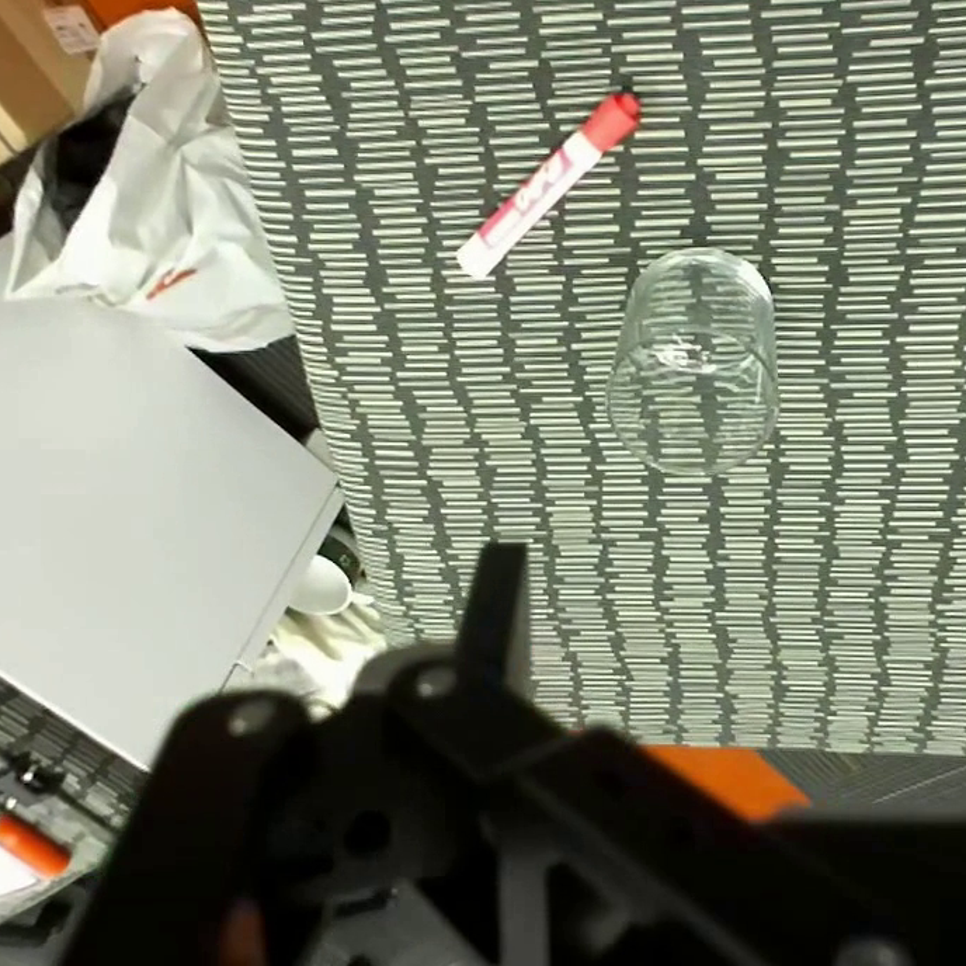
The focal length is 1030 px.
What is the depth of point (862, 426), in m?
0.580
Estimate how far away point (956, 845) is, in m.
0.093
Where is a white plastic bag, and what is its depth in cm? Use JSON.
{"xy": [162, 254], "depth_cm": 93.2}
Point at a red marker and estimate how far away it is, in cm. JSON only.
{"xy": [611, 121], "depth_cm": 48.0}
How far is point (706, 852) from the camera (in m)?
0.083
